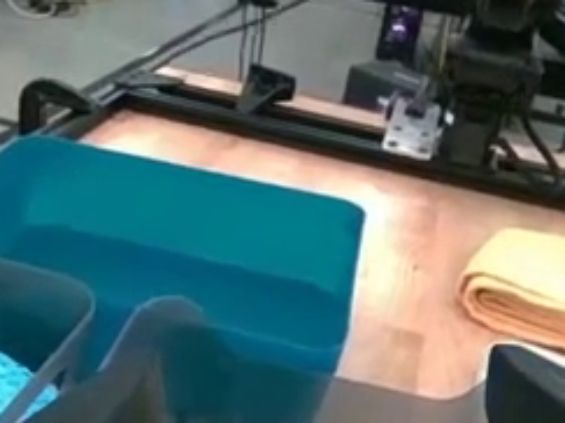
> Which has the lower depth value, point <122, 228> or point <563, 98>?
point <122, 228>
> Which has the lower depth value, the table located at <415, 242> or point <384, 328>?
point <384, 328>
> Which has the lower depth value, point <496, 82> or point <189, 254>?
point <189, 254>
